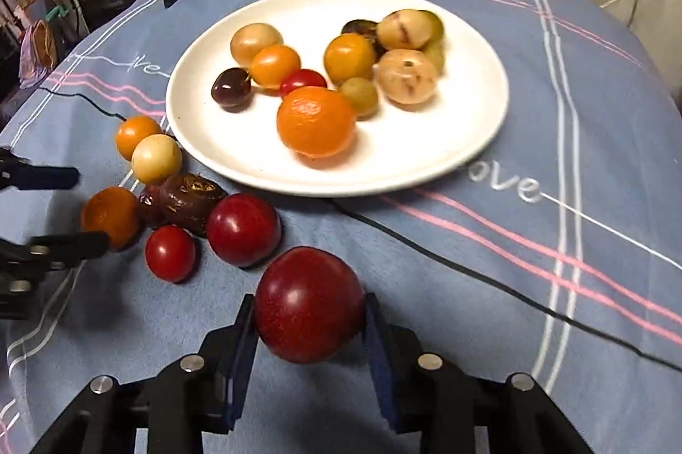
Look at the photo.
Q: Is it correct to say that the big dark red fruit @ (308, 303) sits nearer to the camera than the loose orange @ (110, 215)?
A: yes
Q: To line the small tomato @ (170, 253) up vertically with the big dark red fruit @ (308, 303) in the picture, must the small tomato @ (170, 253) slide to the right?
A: yes
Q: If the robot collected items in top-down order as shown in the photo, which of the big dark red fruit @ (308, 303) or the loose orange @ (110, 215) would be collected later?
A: the big dark red fruit
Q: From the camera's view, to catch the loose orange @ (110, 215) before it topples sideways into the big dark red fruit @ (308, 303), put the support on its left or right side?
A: right
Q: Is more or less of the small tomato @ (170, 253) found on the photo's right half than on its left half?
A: less
